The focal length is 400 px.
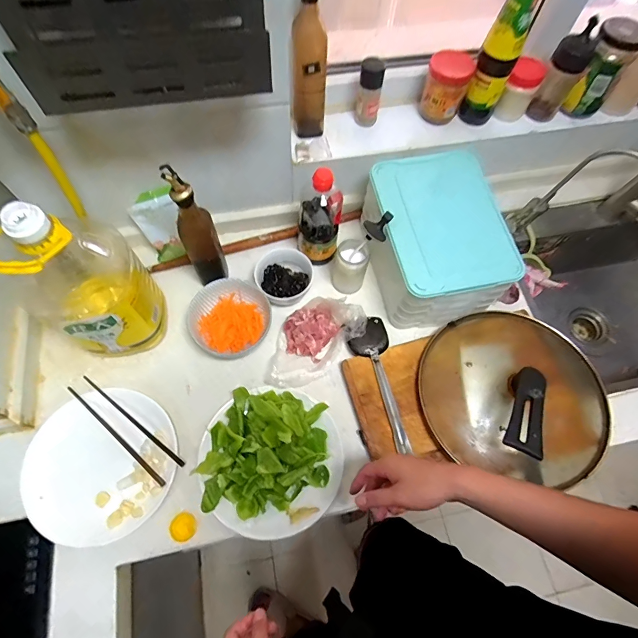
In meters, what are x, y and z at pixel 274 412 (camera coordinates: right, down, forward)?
(-0.077, 0.159, 0.680)

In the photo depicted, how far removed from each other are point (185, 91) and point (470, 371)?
609mm

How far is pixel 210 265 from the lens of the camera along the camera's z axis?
0.733m

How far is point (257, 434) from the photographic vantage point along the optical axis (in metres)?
0.664

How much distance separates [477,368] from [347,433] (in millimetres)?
261

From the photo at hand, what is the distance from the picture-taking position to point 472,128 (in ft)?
2.737

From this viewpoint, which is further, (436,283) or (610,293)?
(610,293)

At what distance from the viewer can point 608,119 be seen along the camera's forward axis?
0.815 meters

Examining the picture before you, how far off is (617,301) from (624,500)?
35.82 inches

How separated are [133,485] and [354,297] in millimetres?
545

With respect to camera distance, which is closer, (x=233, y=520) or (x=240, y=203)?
(x=233, y=520)

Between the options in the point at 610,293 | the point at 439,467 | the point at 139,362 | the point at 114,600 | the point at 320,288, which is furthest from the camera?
the point at 610,293

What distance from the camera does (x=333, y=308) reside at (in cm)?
77.4

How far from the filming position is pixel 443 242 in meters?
0.704

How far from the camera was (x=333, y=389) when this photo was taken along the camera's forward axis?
76.0 cm

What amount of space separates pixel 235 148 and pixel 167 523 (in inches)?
25.32

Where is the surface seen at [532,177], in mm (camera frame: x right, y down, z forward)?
(495, -328, 924)

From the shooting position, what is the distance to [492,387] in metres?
0.687

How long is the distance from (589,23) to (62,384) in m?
1.131

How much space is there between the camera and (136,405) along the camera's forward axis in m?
0.704

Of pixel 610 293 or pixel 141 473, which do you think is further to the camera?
pixel 610 293

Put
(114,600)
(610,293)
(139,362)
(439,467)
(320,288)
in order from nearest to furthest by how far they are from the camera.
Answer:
1. (439,467)
2. (114,600)
3. (139,362)
4. (320,288)
5. (610,293)

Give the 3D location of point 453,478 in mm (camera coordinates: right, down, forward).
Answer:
(161, 191, 477)
